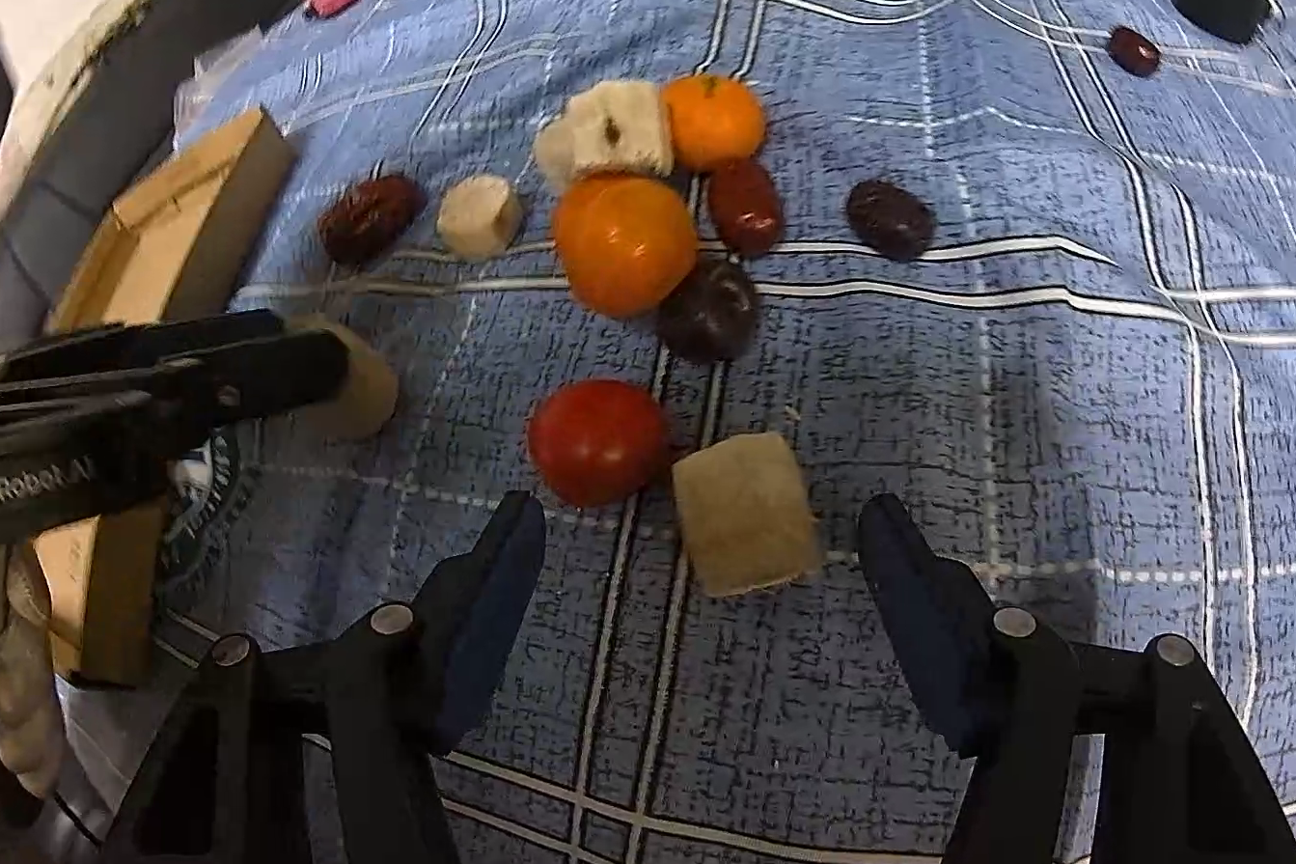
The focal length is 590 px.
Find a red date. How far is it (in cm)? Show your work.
Position in the image: (743, 206)
Edges: (712, 222), (779, 196)
Size in pixels = √((779 − 712)² + (222 − 196)²) = 72 px
True size ≈ 2.0 cm
Distance = focal length × true size / size in pixels = 590 × 2.0 / 72 = 16.4 cm
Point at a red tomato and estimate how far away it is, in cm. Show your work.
Position in the image: (597, 441)
Edges: (539, 475), (658, 403)
Size in pixels = √((658 − 539)² + (475 − 403)²) = 139 px
True size ≈ 3.2 cm
Distance = focal length × true size / size in pixels = 590 × 3.2 / 139 = 13.6 cm
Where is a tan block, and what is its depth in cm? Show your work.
Position in the image: (749, 512)
Edges: (723, 440), (766, 589)
Size in pixels = √((766 − 723)² + (589 − 440)²) = 155 px
True size ≈ 3.2 cm
Distance = focal length × true size / size in pixels = 590 × 3.2 / 155 = 12.2 cm
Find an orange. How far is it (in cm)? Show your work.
Position in the image: (623, 242)
Edges: (559, 264), (692, 217)
Size in pixels = √((692 − 559)² + (264 − 217)²) = 141 px
True size ≈ 3.4 cm
Distance = focal length × true size / size in pixels = 590 × 3.4 / 141 = 14.2 cm
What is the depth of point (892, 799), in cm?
9.4
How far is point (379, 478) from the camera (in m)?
0.159
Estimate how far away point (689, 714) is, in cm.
11.4
